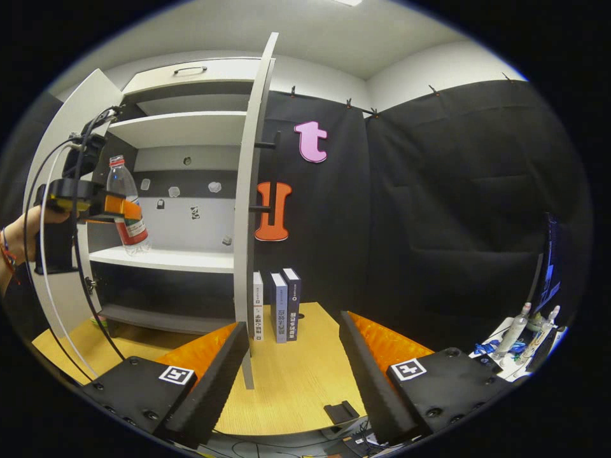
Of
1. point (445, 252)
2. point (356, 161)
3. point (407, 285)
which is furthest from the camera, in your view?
point (356, 161)

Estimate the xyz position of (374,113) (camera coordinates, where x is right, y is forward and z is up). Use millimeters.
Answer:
(507, 1166, 922)

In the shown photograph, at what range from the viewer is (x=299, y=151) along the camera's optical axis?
102.5cm

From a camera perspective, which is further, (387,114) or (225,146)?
(387,114)

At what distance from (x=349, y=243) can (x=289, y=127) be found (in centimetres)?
81.3

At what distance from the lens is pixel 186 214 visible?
70.0cm

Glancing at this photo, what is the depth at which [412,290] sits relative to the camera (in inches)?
36.20

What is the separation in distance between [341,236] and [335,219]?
0.118m

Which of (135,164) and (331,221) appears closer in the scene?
(135,164)

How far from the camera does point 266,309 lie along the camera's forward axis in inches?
35.71

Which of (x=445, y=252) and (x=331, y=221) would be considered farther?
(x=331, y=221)

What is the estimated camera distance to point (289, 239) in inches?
40.57

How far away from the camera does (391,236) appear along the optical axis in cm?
106.6

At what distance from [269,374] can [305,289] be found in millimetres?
660

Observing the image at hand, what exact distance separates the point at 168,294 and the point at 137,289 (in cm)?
15.4

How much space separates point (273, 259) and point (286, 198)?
35.7 cm

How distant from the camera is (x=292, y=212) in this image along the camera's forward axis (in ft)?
3.372

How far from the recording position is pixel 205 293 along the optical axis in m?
0.689

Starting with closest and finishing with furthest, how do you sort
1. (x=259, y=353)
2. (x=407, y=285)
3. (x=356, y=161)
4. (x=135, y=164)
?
(x=259, y=353)
(x=135, y=164)
(x=407, y=285)
(x=356, y=161)

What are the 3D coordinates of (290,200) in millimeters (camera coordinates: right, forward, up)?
(-75, 1022, 163)

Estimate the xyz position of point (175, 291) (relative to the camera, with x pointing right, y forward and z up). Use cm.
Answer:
(-51.0, 65.4, -28.0)

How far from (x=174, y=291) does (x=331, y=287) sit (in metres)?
0.819

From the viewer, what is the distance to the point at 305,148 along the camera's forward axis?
3.380ft
